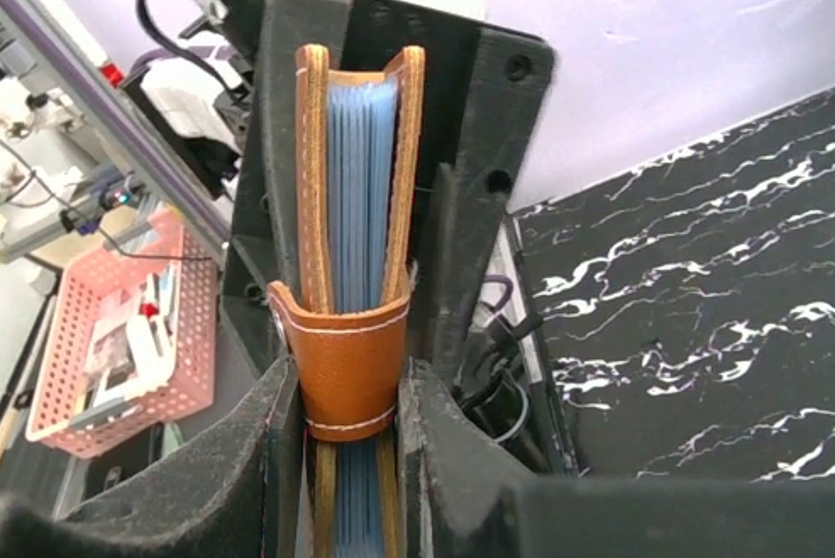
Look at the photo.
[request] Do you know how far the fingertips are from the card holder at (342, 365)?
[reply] The card holder at (342, 365) is 0.8 inches away.
